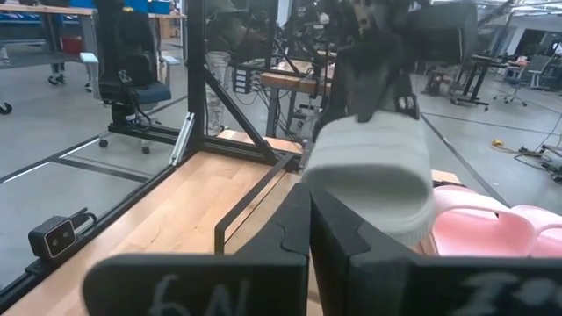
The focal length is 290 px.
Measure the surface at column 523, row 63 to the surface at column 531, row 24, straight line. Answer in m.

0.61 m.

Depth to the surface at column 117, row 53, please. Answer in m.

0.75 m.

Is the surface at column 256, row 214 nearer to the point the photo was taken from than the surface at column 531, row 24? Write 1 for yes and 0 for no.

1

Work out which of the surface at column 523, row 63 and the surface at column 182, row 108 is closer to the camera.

The surface at column 182, row 108.

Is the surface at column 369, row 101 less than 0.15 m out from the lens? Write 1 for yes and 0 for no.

0

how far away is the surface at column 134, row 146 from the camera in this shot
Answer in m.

2.62 m.

